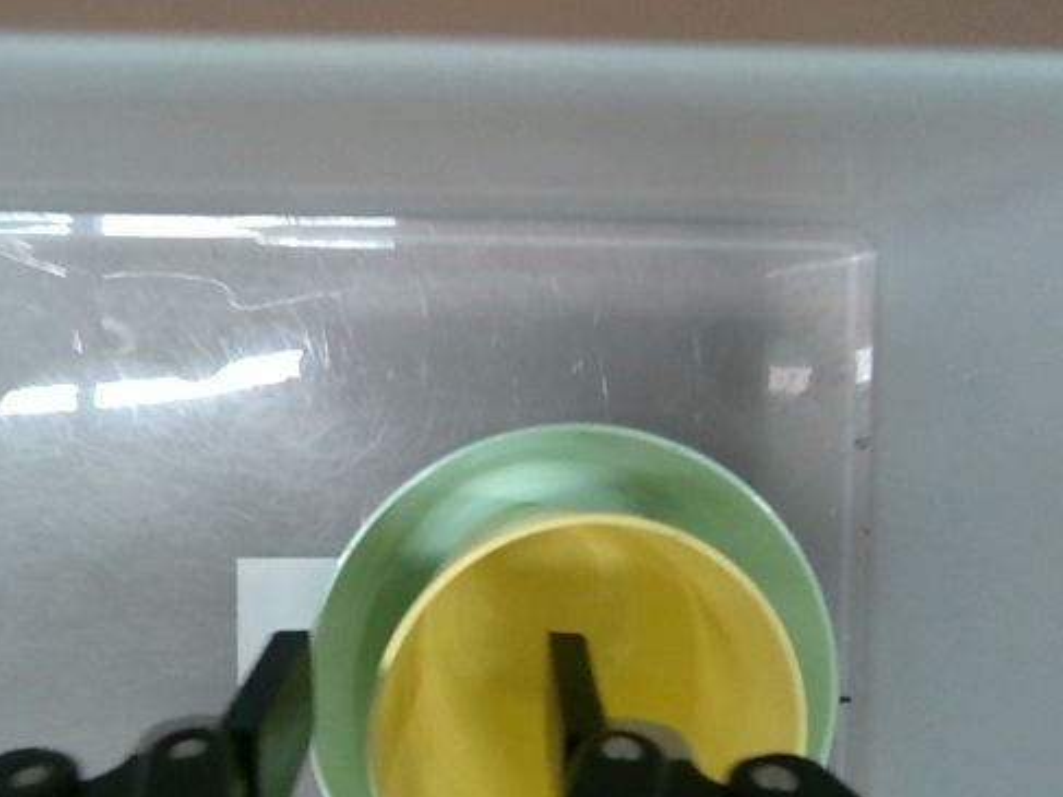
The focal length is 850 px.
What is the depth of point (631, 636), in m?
0.198
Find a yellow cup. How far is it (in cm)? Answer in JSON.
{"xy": [686, 643], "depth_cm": 18.8}
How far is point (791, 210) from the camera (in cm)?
22.1
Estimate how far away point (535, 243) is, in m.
0.227
